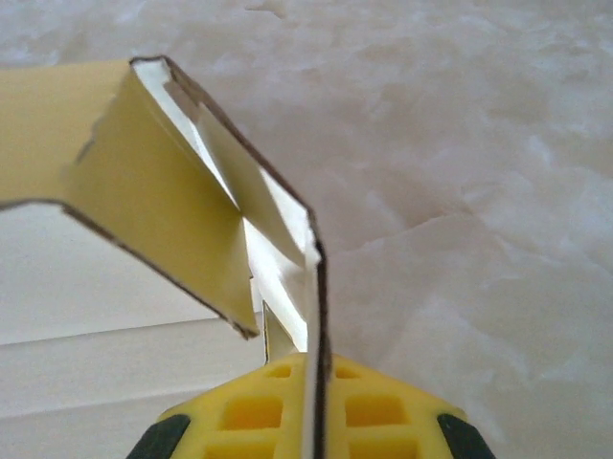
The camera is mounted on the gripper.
Looking through the camera, pixel column 329, row 157 is about 19 centimeters away.
Of pixel column 212, row 348 and pixel column 56, row 36, the camera is farther from pixel column 56, row 36.
The camera's distance to pixel column 61, row 402 comes out to 16 centimeters.
Measured point to point, pixel column 563, row 200 and pixel column 61, row 402 are 24 centimeters apart.
A string stretched from pixel column 56, row 36 to pixel column 287, row 177 would measure 20 centimeters.
Pixel column 315, row 133 is at a depth of 20 centimeters.
Measured from the camera, pixel column 287, row 177 is 19 centimeters away.
